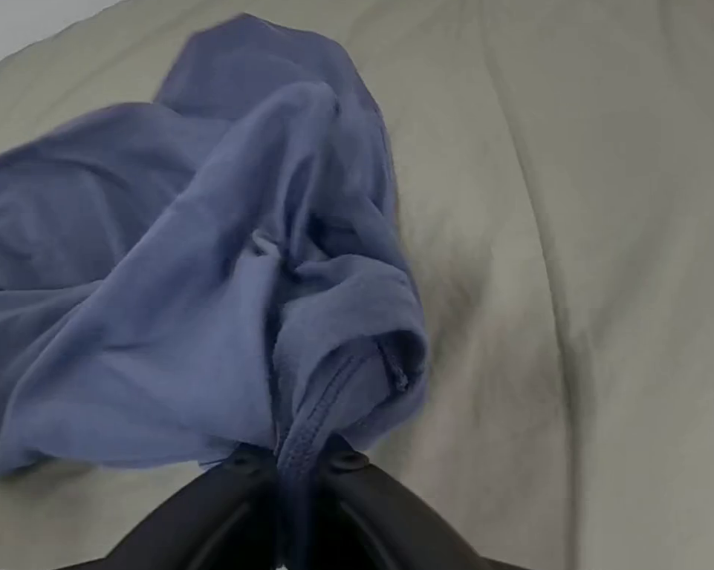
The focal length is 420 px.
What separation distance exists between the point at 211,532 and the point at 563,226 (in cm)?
22.5

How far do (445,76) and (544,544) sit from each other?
0.309m

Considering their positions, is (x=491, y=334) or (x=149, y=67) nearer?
(x=491, y=334)

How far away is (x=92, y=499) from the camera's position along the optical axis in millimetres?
179

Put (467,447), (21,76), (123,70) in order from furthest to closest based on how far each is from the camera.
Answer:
(21,76) → (123,70) → (467,447)

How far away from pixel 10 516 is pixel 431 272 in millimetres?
292

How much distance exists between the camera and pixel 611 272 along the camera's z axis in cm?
20.4

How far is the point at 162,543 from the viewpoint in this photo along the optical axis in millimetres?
59

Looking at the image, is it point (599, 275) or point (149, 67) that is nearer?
point (599, 275)

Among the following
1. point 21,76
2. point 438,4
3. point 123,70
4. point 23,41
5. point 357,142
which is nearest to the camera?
point 357,142

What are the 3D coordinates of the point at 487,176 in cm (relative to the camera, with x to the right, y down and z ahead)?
(8.1, -6.5, 24.6)

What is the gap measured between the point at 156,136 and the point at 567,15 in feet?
1.299

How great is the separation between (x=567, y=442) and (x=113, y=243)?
27.6 centimetres

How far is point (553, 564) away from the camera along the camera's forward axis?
14.5 cm

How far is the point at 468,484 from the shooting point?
0.550 ft

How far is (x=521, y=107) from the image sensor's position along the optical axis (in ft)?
0.890

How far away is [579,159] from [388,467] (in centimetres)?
21.5

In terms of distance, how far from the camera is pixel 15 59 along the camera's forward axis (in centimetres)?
65.9

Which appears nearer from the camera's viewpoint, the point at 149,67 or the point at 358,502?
the point at 358,502

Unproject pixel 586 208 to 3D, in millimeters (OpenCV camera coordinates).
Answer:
(137, -43, 225)

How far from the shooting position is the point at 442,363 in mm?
196

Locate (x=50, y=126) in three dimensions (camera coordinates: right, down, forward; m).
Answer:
(-0.353, -0.185, 0.378)

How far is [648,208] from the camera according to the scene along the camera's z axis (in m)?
0.218
